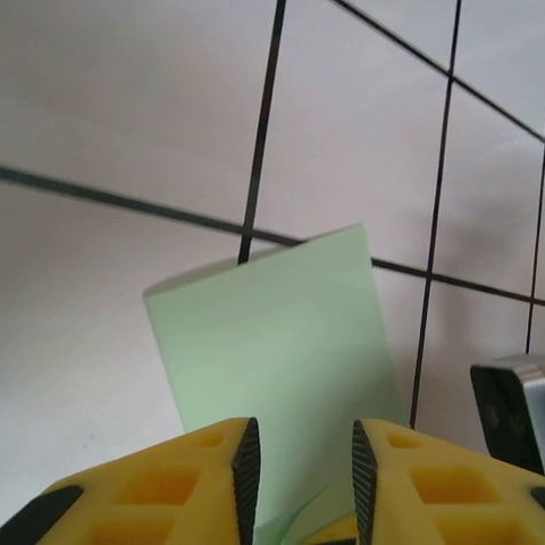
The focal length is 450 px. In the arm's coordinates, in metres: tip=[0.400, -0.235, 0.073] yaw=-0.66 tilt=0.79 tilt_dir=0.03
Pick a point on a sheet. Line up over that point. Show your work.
Sheet: pixel (279, 352)
Where the gripper would land: (184, 383)
Offset right in the picture ~ 0.036 m
Offset up in the picture ~ 0.007 m
Picture right, in the arm's axes = (cos(yaw), sin(yaw)) = (cos(-0.66), sin(-0.66)) = (0.790, -0.613)
Picture up, in the arm's axes = (-sin(yaw), cos(yaw)) = (0.613, 0.790)
Move = offset right * picture right + offset up * picture up = 0.036 * (0.790, -0.613) + 0.007 * (0.613, 0.790) = (0.033, -0.017) m
Goal = tip + move = (0.400, -0.235) + (0.033, -0.017) = (0.433, -0.252) m
Length of the move = sqrt(0.033**2 + (-0.017)**2) = 0.037 m
Lined up before the move (within 0.02 m)? 0.037 >= 0.02, so no
